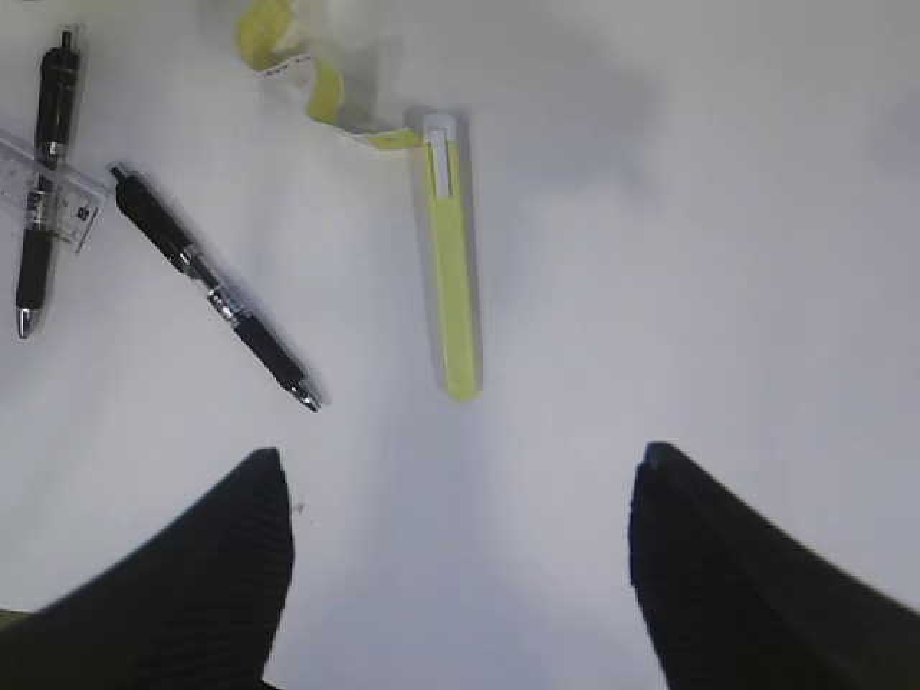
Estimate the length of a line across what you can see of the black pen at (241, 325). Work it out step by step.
Actual span ≈ 14.7 cm
Endpoints: (110, 171), (314, 410)
Span in the image = √((314 − 110)² + (410 − 171)²) = 314 px
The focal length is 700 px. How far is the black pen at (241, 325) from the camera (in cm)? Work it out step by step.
Depth = focal length × actual span ÷ span in the image = 700 × 14.7 ÷ 314 = 32.8 cm
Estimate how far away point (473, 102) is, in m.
0.32
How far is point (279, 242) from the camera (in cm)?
33.3
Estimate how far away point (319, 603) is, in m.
0.35
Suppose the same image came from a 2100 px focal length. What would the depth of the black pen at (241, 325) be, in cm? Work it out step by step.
Depth = focal length × actual span ÷ span in the image = 2100 × 14.7 ÷ 314 = 98.3 cm
